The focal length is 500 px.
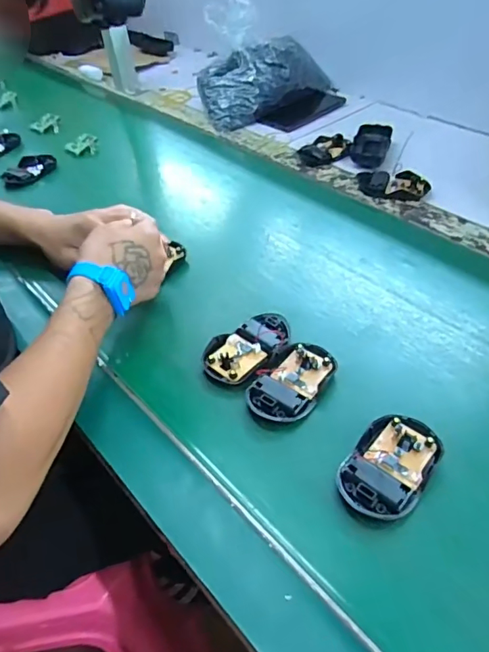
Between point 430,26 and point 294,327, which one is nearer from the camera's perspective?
point 294,327

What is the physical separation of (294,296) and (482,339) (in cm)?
19.6

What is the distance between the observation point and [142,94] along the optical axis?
1.033 m

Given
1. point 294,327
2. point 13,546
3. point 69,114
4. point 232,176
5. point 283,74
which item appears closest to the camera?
point 294,327

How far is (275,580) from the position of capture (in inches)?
13.36

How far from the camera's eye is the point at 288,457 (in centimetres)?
42.7

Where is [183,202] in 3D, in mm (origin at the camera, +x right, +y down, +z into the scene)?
(-89, -181, 728)

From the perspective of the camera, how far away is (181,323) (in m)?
0.535

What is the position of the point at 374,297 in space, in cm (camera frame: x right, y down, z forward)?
(14.3, -3.1, 54.7)

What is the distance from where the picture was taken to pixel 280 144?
2.673 ft

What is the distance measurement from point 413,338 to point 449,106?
855mm

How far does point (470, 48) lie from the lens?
3.356 ft

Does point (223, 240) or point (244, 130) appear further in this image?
point (244, 130)

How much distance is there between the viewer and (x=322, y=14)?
4.027 ft

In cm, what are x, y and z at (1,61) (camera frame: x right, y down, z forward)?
(-59.2, -64.5, 121.0)

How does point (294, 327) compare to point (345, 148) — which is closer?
point (294, 327)

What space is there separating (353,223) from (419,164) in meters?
0.285

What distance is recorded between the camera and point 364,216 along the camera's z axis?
0.658 metres

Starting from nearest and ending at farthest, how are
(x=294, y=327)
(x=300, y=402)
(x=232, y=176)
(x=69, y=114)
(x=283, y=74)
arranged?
(x=300, y=402) → (x=294, y=327) → (x=232, y=176) → (x=283, y=74) → (x=69, y=114)

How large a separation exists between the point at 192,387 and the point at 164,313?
0.116 meters

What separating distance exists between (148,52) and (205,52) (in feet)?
0.484

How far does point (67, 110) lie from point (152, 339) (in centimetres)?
73.1

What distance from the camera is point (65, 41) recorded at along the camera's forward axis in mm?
1267
